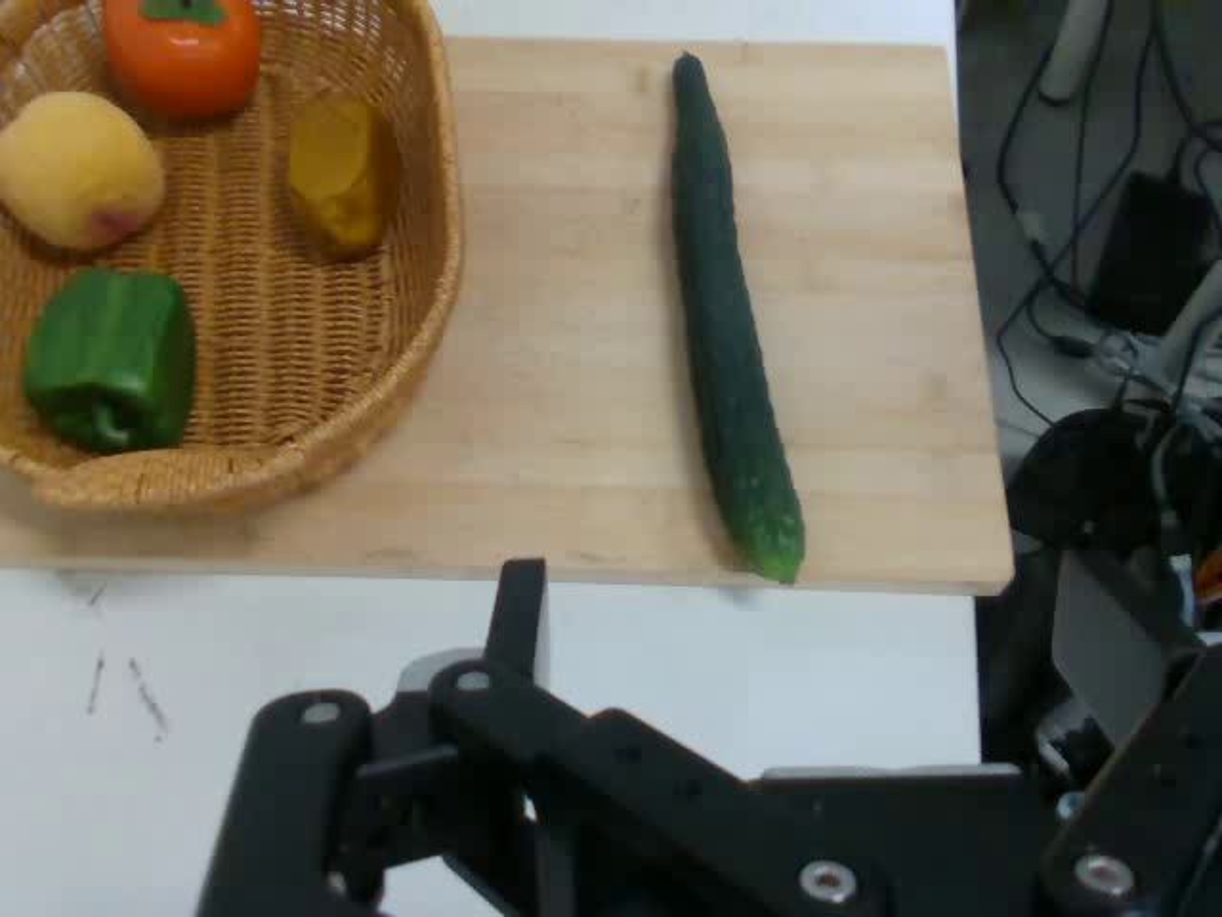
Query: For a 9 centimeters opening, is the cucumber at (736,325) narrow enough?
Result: Yep.
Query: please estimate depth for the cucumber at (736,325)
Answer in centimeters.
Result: Maybe 59.3 centimeters.
